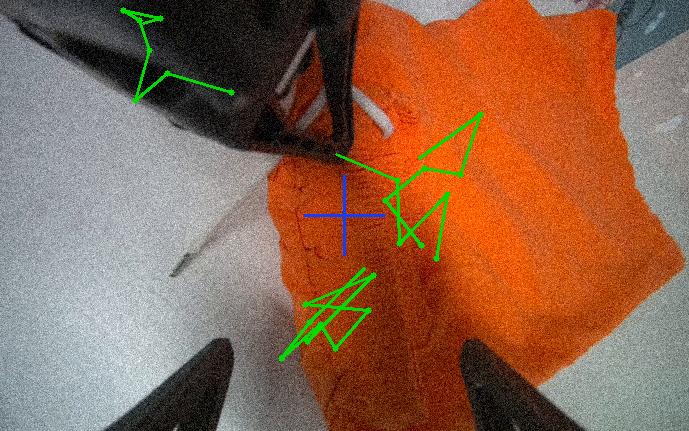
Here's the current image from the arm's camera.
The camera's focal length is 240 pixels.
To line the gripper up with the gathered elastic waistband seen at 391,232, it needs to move 0.9 inches right.
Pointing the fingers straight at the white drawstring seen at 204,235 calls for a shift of 2.9 inches left and 0.9 inches up.
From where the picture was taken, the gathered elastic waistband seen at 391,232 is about 5.0 inches away.
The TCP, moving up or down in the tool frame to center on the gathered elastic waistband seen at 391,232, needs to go 0.9 inches up.
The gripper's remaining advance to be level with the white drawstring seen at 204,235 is 1.8 inches.
